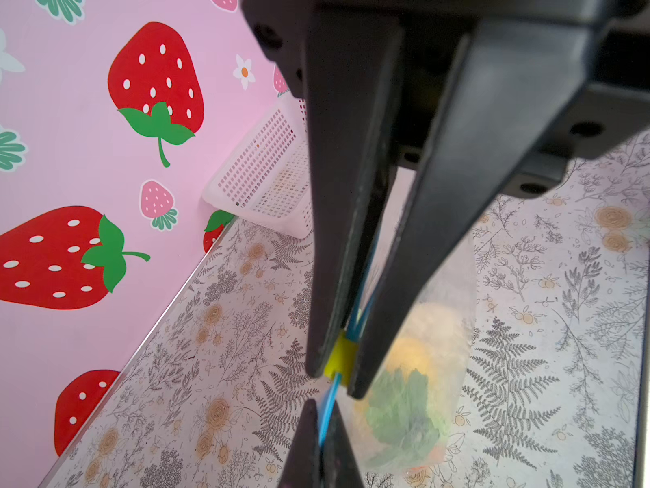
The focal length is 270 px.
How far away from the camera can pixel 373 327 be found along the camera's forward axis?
0.066 metres

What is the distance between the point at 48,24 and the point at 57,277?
0.351m

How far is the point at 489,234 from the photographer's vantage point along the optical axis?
0.443 meters

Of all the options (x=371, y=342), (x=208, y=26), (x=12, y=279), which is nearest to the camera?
(x=371, y=342)

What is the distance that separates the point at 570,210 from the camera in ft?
1.385

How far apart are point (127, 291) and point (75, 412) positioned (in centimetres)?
23.0

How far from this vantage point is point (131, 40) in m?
0.472

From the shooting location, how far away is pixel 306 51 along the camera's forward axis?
0.190ft

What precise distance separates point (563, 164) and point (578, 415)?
0.362 meters

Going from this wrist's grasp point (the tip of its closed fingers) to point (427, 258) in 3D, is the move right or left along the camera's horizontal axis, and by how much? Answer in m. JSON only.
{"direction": "right", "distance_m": 0.024}

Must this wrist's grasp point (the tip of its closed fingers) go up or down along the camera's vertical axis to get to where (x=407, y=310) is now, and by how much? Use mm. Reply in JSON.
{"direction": "up", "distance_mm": 40}

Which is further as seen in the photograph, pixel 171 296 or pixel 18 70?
pixel 171 296

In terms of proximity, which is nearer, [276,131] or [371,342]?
[371,342]

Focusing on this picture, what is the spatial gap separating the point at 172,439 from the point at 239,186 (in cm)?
48.1

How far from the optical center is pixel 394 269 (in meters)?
0.061

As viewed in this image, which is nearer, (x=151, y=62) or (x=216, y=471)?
(x=216, y=471)

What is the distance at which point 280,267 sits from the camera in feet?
1.794

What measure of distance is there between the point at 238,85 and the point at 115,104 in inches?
10.60

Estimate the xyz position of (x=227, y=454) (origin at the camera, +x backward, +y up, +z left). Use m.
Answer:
(-0.390, -0.293, 0.145)

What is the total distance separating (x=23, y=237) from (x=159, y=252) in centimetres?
20.2

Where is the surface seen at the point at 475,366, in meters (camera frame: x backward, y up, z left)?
(-0.353, -0.151, -0.197)

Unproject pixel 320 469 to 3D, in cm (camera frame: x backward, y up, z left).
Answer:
(-7.0, -5.6, 0.1)

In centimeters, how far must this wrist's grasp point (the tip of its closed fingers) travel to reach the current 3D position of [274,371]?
38.0

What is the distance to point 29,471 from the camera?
459 mm

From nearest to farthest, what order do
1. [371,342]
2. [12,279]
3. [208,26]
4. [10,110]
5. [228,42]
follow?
[371,342]
[10,110]
[12,279]
[208,26]
[228,42]

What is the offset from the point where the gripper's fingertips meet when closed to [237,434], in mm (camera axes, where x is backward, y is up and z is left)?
(-309, -216, 131)

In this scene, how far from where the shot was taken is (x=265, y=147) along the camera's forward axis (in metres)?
0.694
